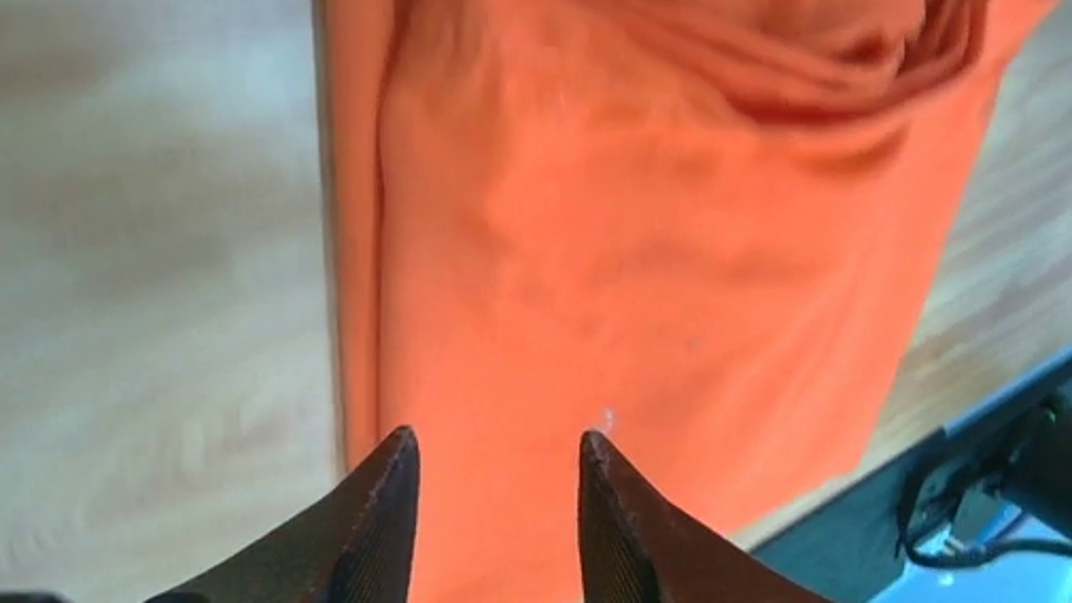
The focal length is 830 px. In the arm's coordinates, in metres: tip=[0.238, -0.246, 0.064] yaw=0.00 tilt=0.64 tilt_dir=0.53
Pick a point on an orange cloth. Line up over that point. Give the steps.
Orange cloth: at (665, 75)
Going straight down, the gripper lands at: (376, 332)
Error right in the picture ≈ 0.055 m
Error up in the picture ≈ 0.055 m
Picture right, in the arm's axes = (cos(yaw), sin(yaw)) = (cos(0.00), sin(0.00)) = (1.000, 0.000)
Picture up, in the arm's axes = (-sin(yaw), cos(yaw)) = (0.000, 1.000)
Move = error right · picture right + error up · picture up = 0.055 · (1.000, 0.000) + 0.055 · (0.000, 1.000) = (0.055, 0.055) m
New position = tip + move = (0.238, -0.246) + (0.055, 0.055) = (0.293, -0.191) m
Distance to move = √(0.055² + 0.055²) = 0.078 m
Lined up already (within 0.02 m)? 0.078 ≥ 0.02, so no
